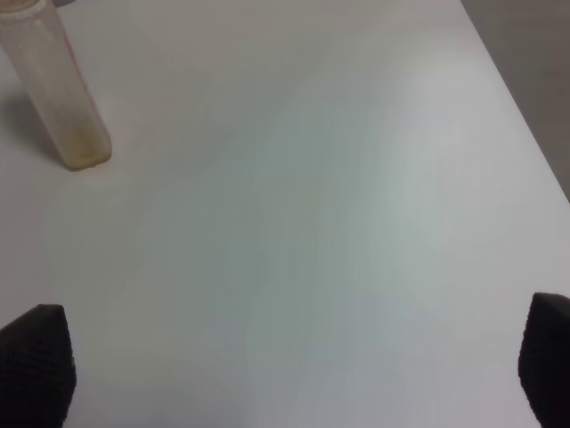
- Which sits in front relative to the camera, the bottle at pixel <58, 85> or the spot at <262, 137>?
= bottle at pixel <58, 85>
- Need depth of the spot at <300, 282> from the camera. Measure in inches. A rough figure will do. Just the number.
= 15
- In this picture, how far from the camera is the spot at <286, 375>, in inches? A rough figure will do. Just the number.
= 14
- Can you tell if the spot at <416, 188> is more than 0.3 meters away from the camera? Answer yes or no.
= Yes.
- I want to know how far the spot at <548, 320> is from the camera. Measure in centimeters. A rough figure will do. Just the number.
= 11
